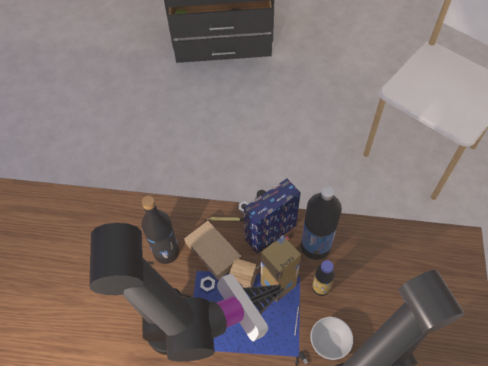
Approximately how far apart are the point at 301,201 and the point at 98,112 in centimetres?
118.8

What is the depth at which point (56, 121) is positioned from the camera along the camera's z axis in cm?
274.6

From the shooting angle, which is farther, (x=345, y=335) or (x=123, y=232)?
(x=345, y=335)

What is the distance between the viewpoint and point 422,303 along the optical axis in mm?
836

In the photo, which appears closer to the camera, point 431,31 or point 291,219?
point 291,219

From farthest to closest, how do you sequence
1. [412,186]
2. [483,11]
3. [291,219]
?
[412,186]
[483,11]
[291,219]

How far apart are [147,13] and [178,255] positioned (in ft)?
6.950

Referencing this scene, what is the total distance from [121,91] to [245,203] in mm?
1547

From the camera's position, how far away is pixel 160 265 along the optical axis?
1494 millimetres

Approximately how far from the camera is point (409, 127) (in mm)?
2668

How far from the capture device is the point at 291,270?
51.34 inches

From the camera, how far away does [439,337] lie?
53.90 inches

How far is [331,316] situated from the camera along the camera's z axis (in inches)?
55.35

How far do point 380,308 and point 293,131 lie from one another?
4.602 feet

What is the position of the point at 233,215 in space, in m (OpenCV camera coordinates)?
(-0.031, 0.098, 1.574)

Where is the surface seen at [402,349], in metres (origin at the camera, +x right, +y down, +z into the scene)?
(0.270, 0.283, 0.883)

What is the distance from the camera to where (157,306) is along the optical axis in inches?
39.07
